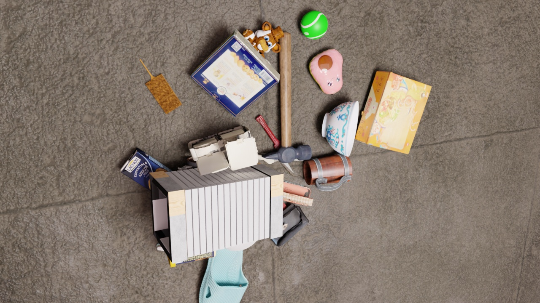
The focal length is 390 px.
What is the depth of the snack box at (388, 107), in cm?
105.4
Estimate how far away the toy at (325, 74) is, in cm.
97.9
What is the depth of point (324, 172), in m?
0.98
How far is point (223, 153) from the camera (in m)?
0.83
